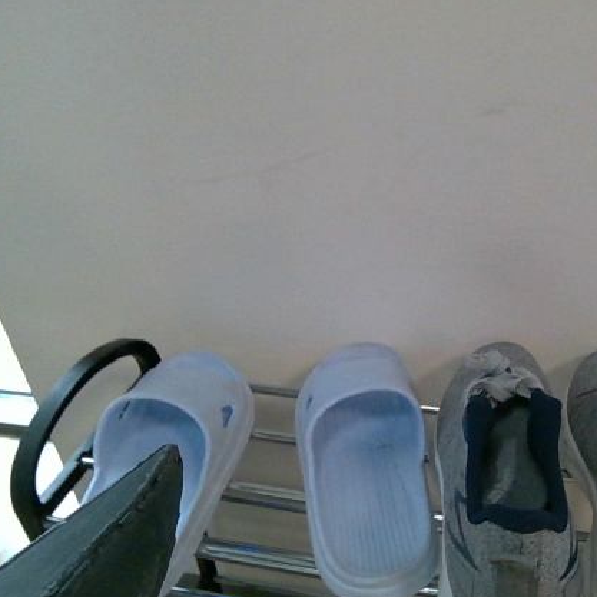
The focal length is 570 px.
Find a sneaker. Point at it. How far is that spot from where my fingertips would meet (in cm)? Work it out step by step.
Where the fingertips would meet: pixel (417, 463), depth ≈ 10.0 cm
Sneaker: pixel (510, 583), depth ≈ 26.7 cm
Ahead = object depth − fingertip depth = 26.7 − 10.0 = 16.7 cm
Right of the fingertips ≈ 5.7 cm
Down from the fingertips ≈ 9.4 cm
Straight-line distance = √(ahead² + right² + down²) = √(16.7² + 5.7² + 9.4²) = 20.0 cm
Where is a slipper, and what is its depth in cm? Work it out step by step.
Location: (361, 437)
Opposite edges: (304, 482), (423, 466)
Apparent size = √((423 − 304)² + (482 − 466)²) = 120 px
Actual size ≈ 8.8 cm
Depth = focal length × actual size / apparent size = 570 × 8.8 / 120 = 41.8 cm
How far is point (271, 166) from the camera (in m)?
0.473
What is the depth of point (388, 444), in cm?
45.1
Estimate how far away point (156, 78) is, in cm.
45.1
